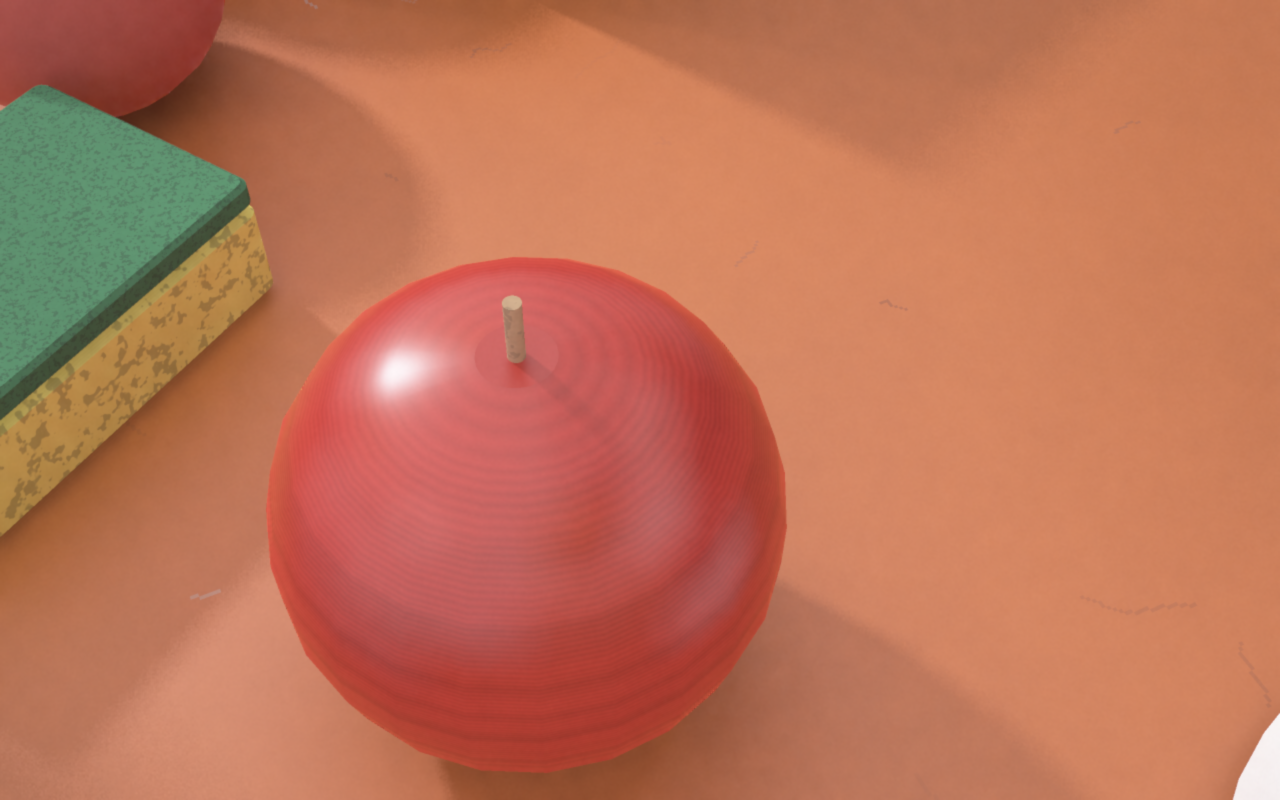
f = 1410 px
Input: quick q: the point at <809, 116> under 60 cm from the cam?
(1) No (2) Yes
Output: 2
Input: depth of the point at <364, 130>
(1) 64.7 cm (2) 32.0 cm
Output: 2
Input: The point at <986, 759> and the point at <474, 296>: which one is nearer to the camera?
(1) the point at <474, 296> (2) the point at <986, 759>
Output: 1
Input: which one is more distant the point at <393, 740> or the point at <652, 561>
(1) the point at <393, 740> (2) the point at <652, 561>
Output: 1
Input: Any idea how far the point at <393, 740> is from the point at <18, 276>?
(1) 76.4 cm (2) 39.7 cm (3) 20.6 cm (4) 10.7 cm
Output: 4
